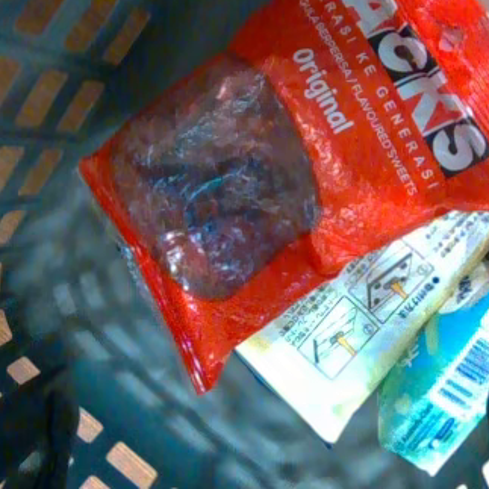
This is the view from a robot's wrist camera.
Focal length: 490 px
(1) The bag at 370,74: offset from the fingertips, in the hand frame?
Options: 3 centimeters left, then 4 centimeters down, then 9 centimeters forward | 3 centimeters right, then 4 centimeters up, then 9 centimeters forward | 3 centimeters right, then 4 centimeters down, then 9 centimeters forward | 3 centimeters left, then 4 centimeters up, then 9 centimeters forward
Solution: 3 centimeters right, then 4 centimeters up, then 9 centimeters forward
